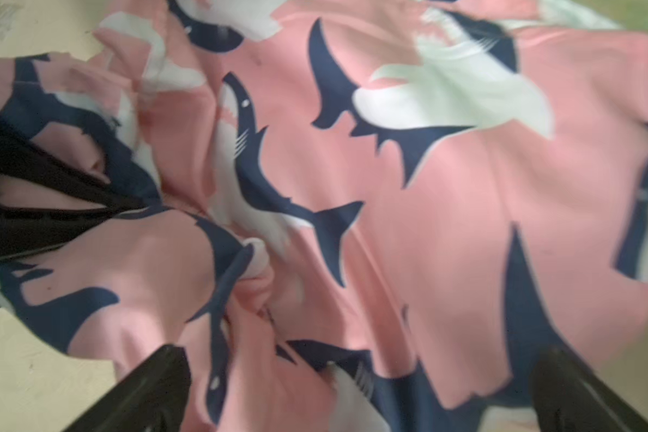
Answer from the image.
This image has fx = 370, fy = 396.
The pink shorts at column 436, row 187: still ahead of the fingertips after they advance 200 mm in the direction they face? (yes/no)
No
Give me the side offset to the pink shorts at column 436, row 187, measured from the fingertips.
3.4 cm right
